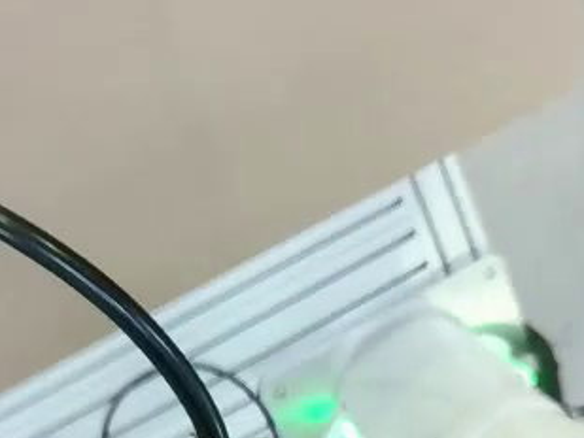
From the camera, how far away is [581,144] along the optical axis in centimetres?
152.0

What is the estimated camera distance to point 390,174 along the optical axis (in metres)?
0.405

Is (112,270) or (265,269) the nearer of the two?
(112,270)

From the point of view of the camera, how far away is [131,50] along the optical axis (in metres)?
0.359

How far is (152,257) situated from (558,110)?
1346 mm

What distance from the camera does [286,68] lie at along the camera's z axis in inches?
15.06

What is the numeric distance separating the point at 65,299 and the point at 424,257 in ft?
1.076

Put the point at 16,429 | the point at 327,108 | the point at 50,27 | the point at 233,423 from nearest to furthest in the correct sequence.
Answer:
the point at 50,27, the point at 327,108, the point at 16,429, the point at 233,423

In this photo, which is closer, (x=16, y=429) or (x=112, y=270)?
(x=112, y=270)

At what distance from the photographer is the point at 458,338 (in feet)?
1.805

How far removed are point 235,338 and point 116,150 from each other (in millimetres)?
235

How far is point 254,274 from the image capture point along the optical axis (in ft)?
1.789

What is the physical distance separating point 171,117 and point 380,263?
0.266m

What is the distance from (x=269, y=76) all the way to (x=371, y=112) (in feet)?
0.208

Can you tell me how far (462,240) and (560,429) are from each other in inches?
9.27

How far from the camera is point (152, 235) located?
1.218ft

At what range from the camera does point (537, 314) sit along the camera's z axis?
1544 mm

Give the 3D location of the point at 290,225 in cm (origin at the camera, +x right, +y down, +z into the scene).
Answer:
(-0.1, 0.4, 39.1)

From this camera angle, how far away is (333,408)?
1.812ft

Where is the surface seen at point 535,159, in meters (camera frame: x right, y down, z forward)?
(0.553, -0.143, 1.492)

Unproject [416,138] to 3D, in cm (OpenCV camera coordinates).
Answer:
(7.5, -4.9, 40.7)

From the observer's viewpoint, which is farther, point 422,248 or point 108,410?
point 422,248

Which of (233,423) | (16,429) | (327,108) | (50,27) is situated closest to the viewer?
(50,27)
